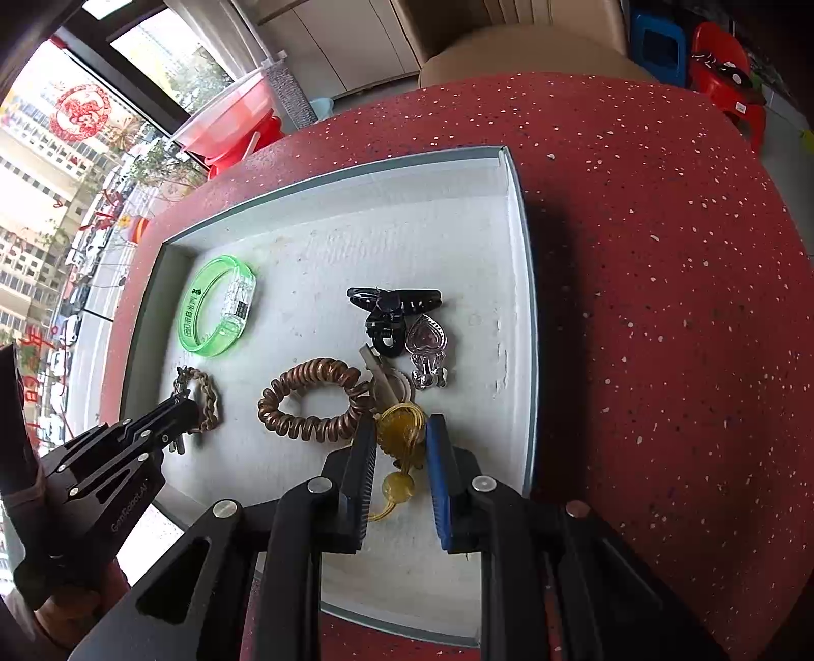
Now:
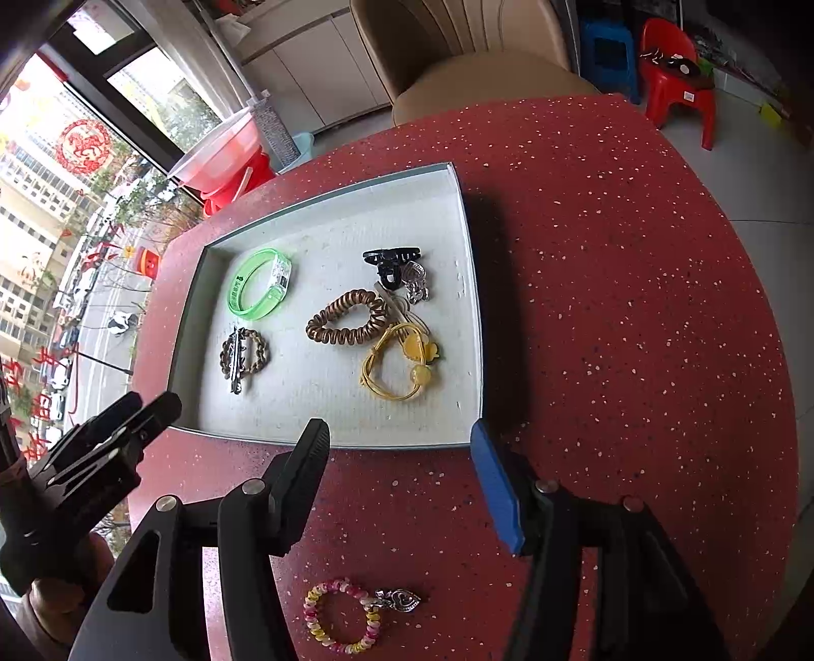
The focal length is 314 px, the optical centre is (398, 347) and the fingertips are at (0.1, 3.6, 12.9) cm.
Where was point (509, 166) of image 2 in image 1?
[585, 163]
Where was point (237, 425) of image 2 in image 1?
[183, 496]
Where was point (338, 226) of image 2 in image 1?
[323, 228]
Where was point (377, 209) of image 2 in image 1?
[382, 207]
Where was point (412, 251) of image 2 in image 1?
[427, 296]
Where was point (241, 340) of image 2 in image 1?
[189, 386]
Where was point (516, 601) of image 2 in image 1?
out of view
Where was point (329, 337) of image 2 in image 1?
[288, 428]
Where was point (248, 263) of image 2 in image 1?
[206, 271]
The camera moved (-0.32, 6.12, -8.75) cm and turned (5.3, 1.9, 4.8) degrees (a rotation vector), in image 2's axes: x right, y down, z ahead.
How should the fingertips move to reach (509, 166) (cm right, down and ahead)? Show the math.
In image 1: (585, 163)
Lens distortion: too large to triangulate
Depth ~ 24.4 cm
Right of the camera ~ 10.3 cm
Down from the camera ~ -16.9 cm
Offset = (right, down, depth) - fingertips = (10.3, -16.9, 24.4) - (0.1, 3.6, 12.9) = (10.2, -20.5, 11.5) cm
If I closed now, would that point be between the fingertips? no
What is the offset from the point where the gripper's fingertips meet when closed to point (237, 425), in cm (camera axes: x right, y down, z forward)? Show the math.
In image 1: (183, 496)
Lens distortion: too large to triangulate
Depth ~ 24.6 cm
Right of the camera ~ -14.3 cm
Down from the camera ~ 7.0 cm
Offset = (right, down, depth) - fingertips = (-14.3, 7.0, 24.6) - (0.1, 3.6, 12.9) = (-14.4, 3.4, 11.7) cm
If I closed now, would that point be between the fingertips? no
